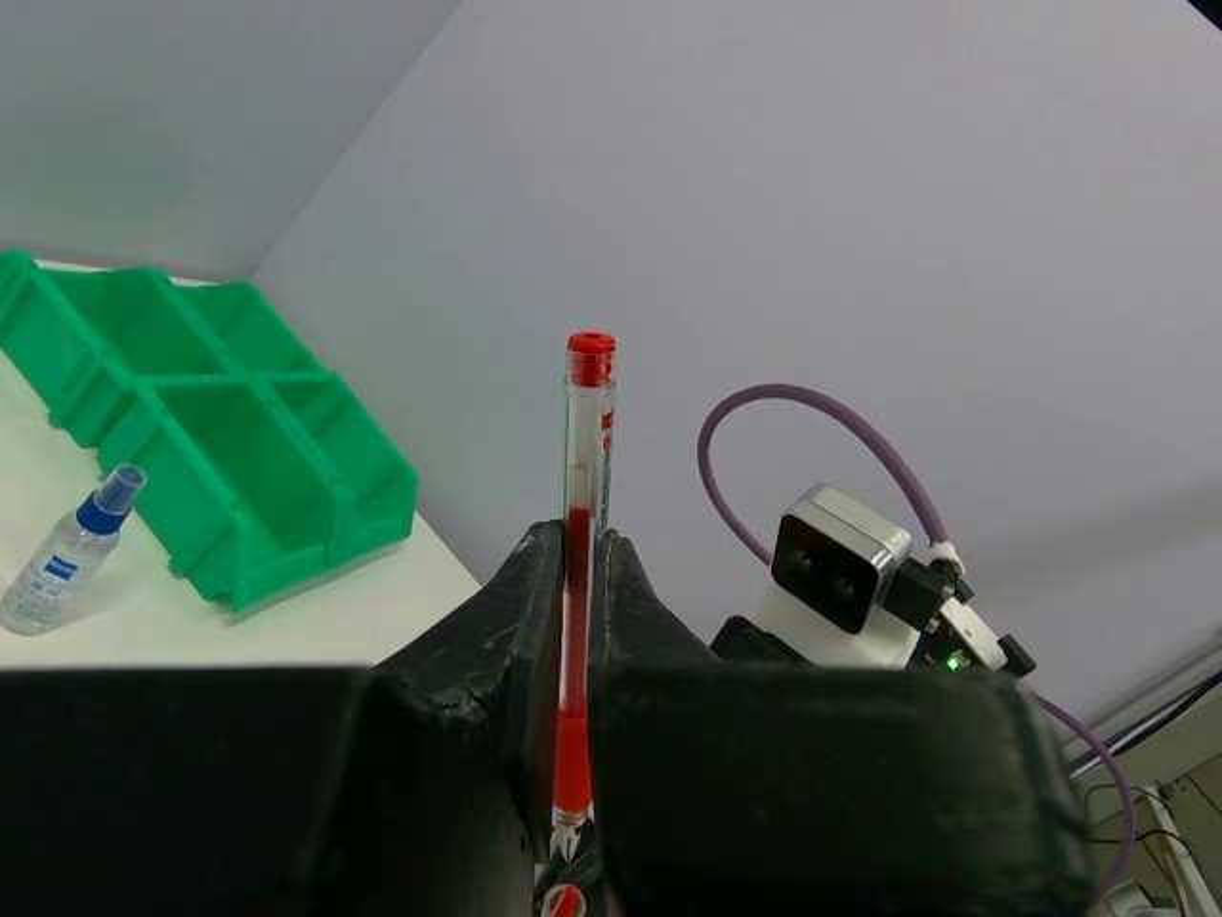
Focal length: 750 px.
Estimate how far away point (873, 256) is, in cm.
72.2
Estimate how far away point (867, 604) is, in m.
0.256
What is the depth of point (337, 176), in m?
0.882
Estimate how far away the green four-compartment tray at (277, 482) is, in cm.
65.4
